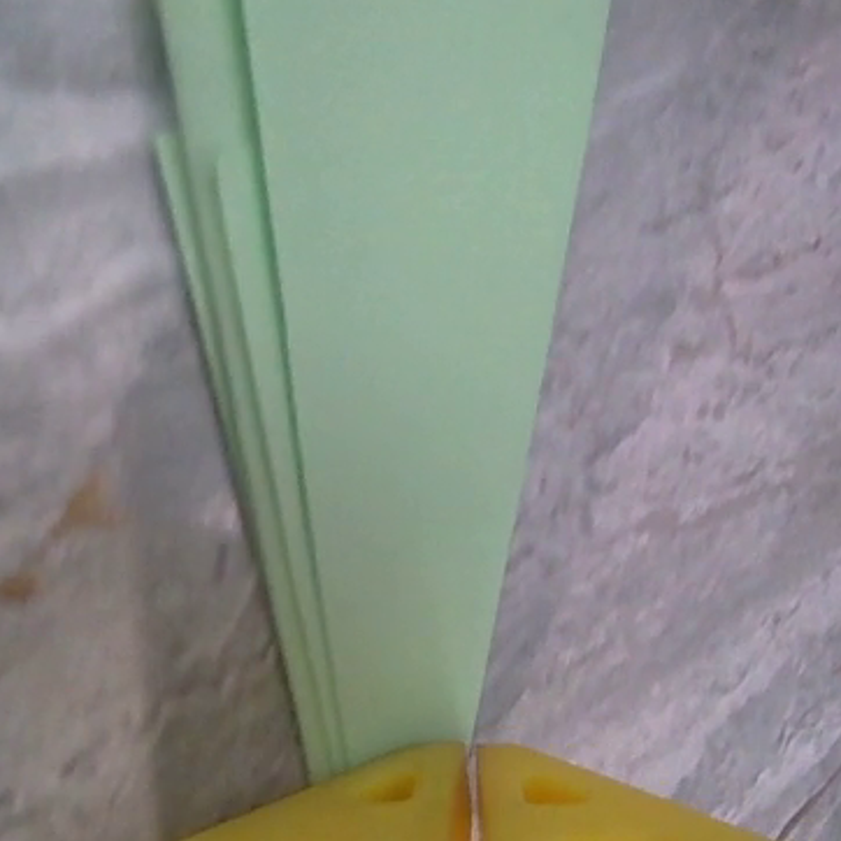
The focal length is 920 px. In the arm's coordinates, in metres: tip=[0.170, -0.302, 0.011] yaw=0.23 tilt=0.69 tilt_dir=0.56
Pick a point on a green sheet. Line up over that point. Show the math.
Green sheet: pixel (382, 54)
Spot straight below the gripper: (450, 787)
Offset right in the image ≈ -0.008 m
Offset up in the image ≈ 0.070 m
Image right, in the arm's axes = (cos(yaw), sin(yaw)) = (cos(0.23), sin(0.23)) = (0.974, 0.228)
Image up, in the arm's axes = (-sin(yaw), cos(yaw)) = (-0.228, 0.974)
Move = offset right × image right + offset up × image up = -0.008 × (0.974, 0.228) + 0.070 × (-0.228, 0.974) = (-0.024, 0.066) m
Target = tip + move = (0.170, -0.302) + (-0.024, 0.066) = (0.146, -0.236) m
Length of the move = √((-0.024)² + 0.066²) = 0.070 m
Lined up before the move (within 0.02 m)? 0.070 ≥ 0.02, so no
